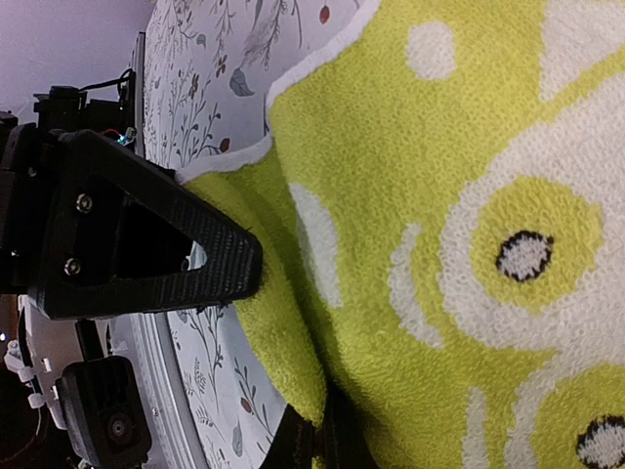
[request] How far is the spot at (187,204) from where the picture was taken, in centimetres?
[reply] 9.1 centimetres
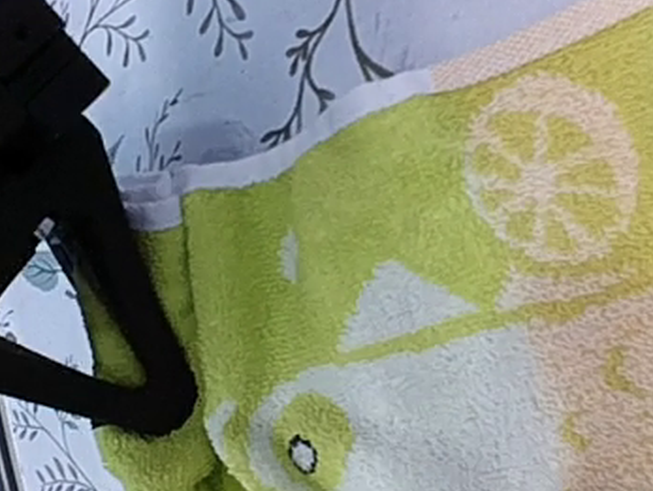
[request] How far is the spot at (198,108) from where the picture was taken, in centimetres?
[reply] 18.3 centimetres
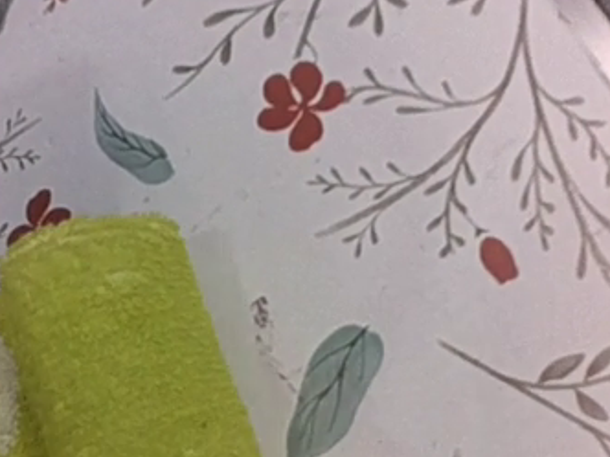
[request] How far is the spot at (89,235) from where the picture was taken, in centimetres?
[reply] 8.7 centimetres
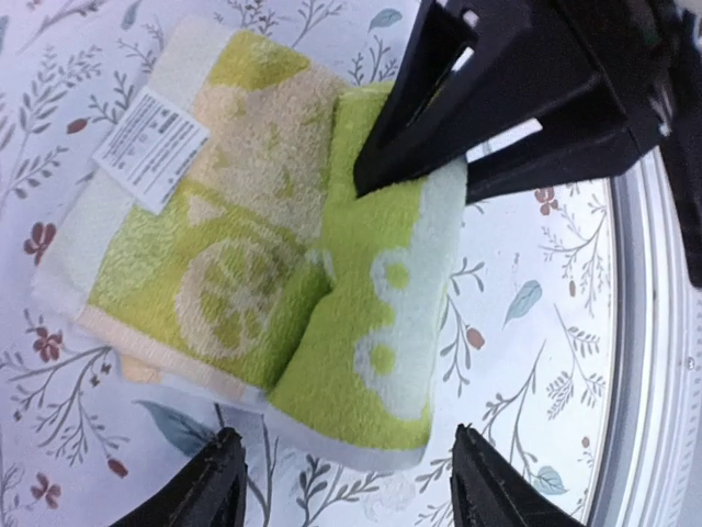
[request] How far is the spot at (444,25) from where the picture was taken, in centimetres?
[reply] 10.0 centimetres
